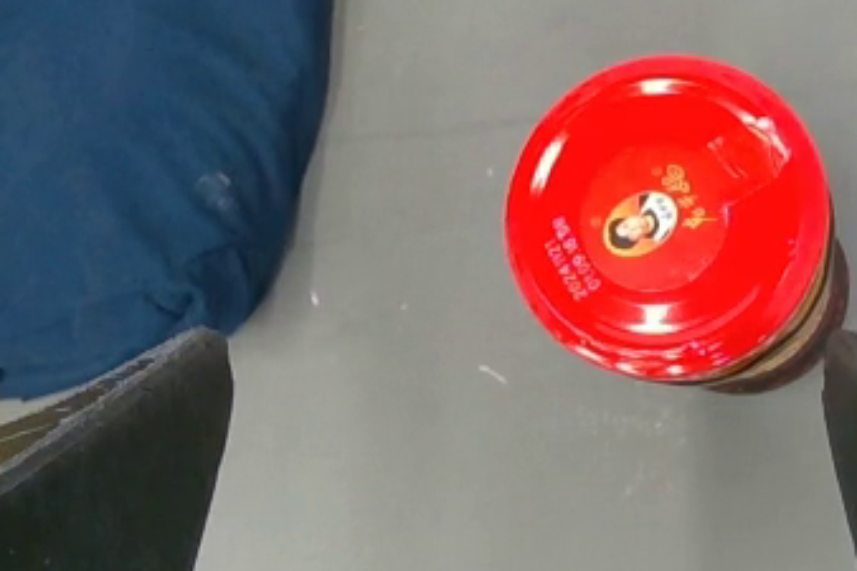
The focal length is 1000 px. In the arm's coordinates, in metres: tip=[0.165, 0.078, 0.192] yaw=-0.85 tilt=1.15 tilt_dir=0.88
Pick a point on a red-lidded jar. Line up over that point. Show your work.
Red-lidded jar: pixel (670, 244)
Spot straight below the gripper: (615, 381)
Gap right in the image ≈ 0.012 m
Gap up in the image ≈ 0.026 m
Image right, in the arm's axes = (cos(yaw), sin(yaw)) = (cos(-0.85), sin(-0.85)) = (0.660, -0.751)
Image up, in the arm's axes = (-sin(yaw), cos(yaw)) = (0.751, 0.660)
Move = gap right × image right + gap up × image up = 0.012 × (0.660, -0.751) + 0.026 × (0.751, 0.660) = (0.027, 0.008) m
Target = tip + move = (0.165, 0.078) + (0.027, 0.008) = (0.192, 0.086) m
Length of the move = √(0.027² + 0.008²) = 0.028 m
Lined up before the move (within 0.02 m)? 0.028 ≥ 0.02, so no
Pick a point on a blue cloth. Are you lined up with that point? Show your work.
Blue cloth: pixel (135, 19)
Spot straight below the gripper: (615, 381)
Gap right in the image ≈ -0.209 m
Gap up in the image ≈ 0.149 m
Image right, in the arm's axes = (cos(yaw), sin(yaw)) = (cos(-0.85), sin(-0.85)) = (0.660, -0.751)
Image up, in the arm's axes = (-sin(yaw), cos(yaw)) = (0.751, 0.660)
Move = gap right × image right + gap up × image up = -0.209 × (0.660, -0.751) + 0.149 × (0.751, 0.660) = (-0.026, 0.255) m
Target = tip + move = (0.165, 0.078) + (-0.026, 0.255) = (0.139, 0.333) m
Length of the move = √((-0.026)² + 0.255²) = 0.256 m
Lined up (within 0.02 m)? 0.256 ≥ 0.02, so no
